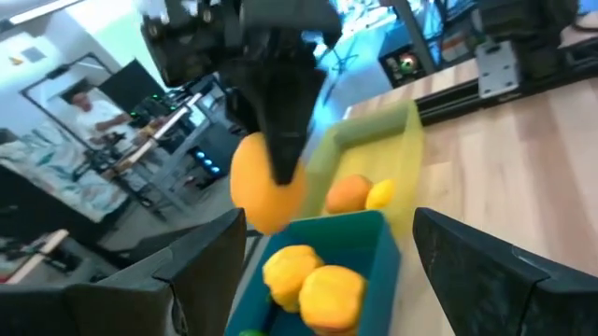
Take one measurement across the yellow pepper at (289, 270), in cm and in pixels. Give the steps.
Physical size ≈ 7.7 cm
Edges: (274, 301), (302, 246)
Size in the image = √((302 − 274)² + (301 − 246)²) = 62 px
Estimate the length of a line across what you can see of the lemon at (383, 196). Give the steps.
Physical size ≈ 3.2 cm
Edges: (371, 190), (391, 200)
Size in the image = √((391 − 371)² + (200 − 190)²) = 22 px
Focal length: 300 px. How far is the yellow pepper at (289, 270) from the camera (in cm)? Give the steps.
Depth = focal length × physical size / size in the image = 300 × 7.7 / 62 = 37.3 cm
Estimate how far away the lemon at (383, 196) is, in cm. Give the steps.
Depth = focal length × physical size / size in the image = 300 × 3.2 / 22 = 43.6 cm
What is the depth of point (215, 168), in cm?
347.2
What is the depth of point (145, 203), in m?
3.498
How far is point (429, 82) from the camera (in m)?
0.648
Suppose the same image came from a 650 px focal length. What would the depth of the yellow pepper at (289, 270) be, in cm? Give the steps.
Depth = focal length × physical size / size in the image = 650 × 7.7 / 62 = 80.7 cm
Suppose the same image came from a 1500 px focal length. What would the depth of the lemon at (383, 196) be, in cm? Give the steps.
Depth = focal length × physical size / size in the image = 1500 × 3.2 / 22 = 218.2 cm
